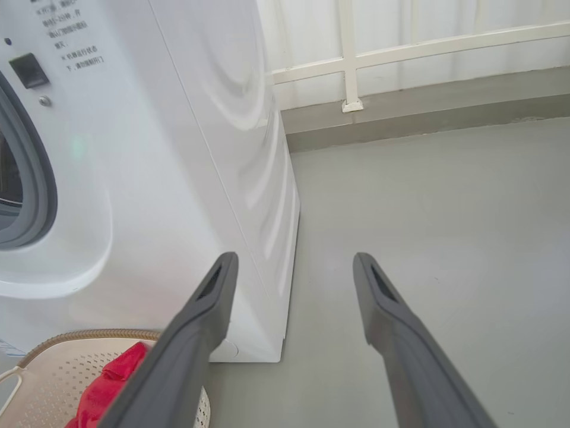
I'd like to know which is nearer the camera: the point at (547, 100) or the point at (149, 333). The point at (149, 333)
Please give distance of the point at (149, 333) from the point at (316, 57). Measure in centimeters. About 80.1 cm
Measure how much further back the point at (551, 91) is relative to the point at (463, 233). Measure in centimeters. About 23.0 cm
At what distance from the camera does the point at (381, 406) appear? Measure in centimeters. About 32.8 cm
